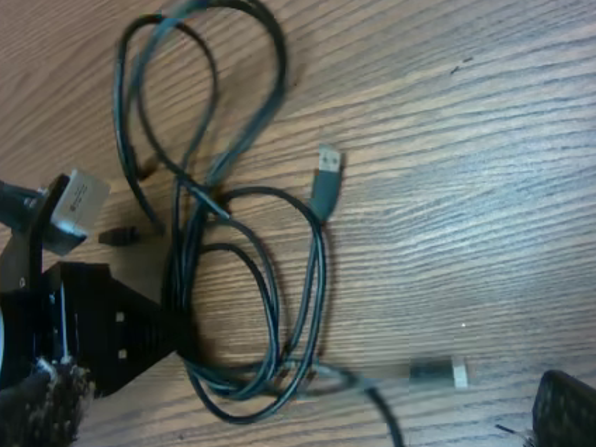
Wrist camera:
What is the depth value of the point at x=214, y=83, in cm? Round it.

32

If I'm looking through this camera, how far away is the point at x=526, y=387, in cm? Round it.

22

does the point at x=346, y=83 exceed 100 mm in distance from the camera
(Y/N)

Y

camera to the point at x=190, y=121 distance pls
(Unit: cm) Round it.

33

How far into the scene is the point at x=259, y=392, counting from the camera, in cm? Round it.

29

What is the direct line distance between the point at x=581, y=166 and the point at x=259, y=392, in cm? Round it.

22

